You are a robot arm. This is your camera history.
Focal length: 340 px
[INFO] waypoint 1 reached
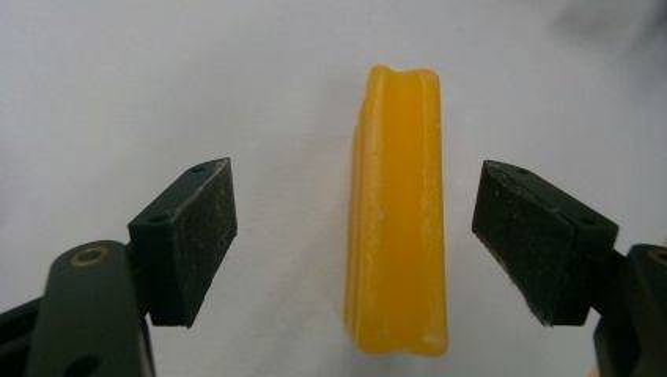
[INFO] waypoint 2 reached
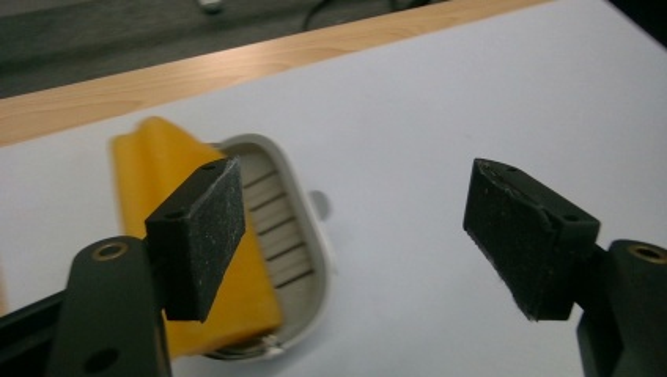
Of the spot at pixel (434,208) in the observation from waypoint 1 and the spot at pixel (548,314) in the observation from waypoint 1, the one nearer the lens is the spot at pixel (548,314) in the observation from waypoint 1.
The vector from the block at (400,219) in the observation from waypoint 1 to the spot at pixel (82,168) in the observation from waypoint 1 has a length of 17.9 centimeters.
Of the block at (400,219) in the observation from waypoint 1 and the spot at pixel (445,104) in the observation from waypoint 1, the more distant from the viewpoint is the spot at pixel (445,104) in the observation from waypoint 1.
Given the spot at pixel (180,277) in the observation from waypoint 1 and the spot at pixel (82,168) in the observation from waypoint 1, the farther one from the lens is the spot at pixel (82,168) in the observation from waypoint 1.
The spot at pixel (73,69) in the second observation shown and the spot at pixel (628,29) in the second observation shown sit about 130.0 centimeters from each other.
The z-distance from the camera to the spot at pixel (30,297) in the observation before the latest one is 17.1 centimeters.
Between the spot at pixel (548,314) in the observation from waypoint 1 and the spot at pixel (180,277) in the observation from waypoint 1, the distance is 8.2 centimeters.
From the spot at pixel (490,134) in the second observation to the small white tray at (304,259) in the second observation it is 21.5 centimeters.
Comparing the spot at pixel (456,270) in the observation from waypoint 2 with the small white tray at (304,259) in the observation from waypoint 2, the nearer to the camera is the small white tray at (304,259) in the observation from waypoint 2.
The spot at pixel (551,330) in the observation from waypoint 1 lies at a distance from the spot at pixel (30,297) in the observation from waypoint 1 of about 26.7 centimeters.
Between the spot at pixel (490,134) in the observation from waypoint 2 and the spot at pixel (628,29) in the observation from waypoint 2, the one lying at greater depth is the spot at pixel (628,29) in the observation from waypoint 2.
